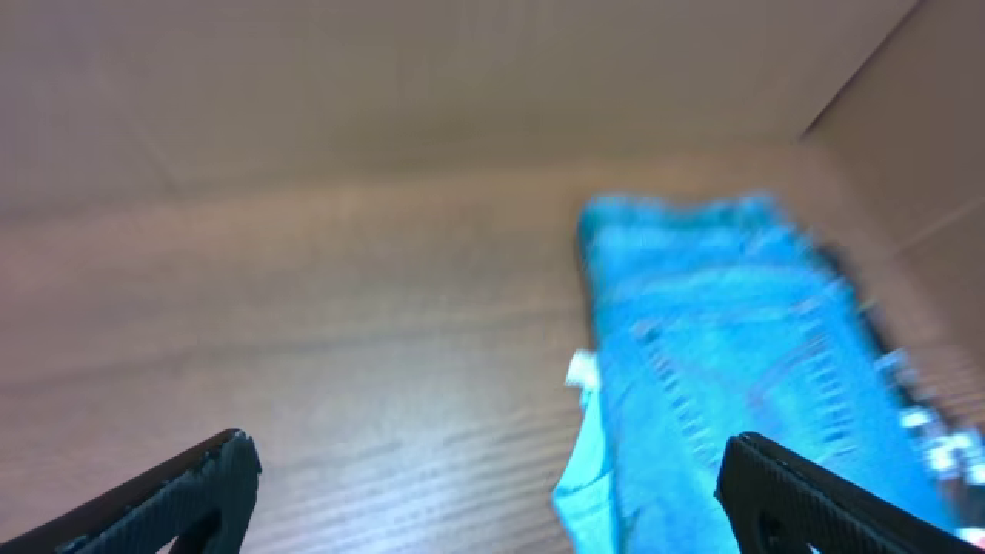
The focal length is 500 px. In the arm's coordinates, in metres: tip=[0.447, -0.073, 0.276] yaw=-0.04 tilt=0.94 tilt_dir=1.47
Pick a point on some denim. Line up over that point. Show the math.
Denim: pixel (736, 353)
Where the gripper would land: (449, 526)
Gap right in the image ≈ 0.210 m
Gap up in the image ≈ 0.120 m
Image right, in the arm's axes = (cos(yaw), sin(yaw)) = (cos(-0.04), sin(-0.04)) = (0.999, -0.040)
Image up, in the arm's axes = (-sin(yaw), cos(yaw)) = (0.040, 0.999)
Move = gap right · image right + gap up · image up = 0.210 · (0.999, -0.040) + 0.120 · (0.040, 0.999) = (0.215, 0.111) m
New position = tip + move = (0.447, -0.073) + (0.215, 0.111) = (0.662, 0.038) m
Distance to move = √(0.215² + 0.111²) = 0.242 m
Already lined up (within 0.02 m)? 0.242 ≥ 0.02, so no
